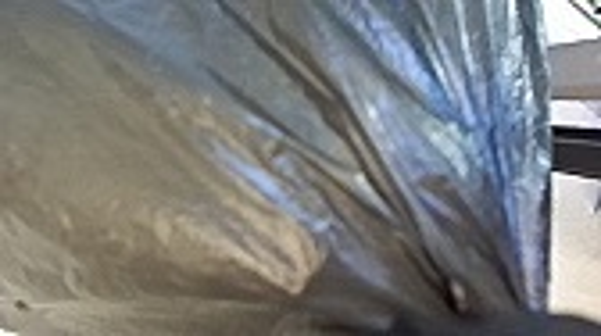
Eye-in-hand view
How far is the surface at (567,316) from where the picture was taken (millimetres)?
81 millimetres.
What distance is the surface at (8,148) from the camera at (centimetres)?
12.6 centimetres.
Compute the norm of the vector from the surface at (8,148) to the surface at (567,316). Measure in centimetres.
19.0 centimetres.
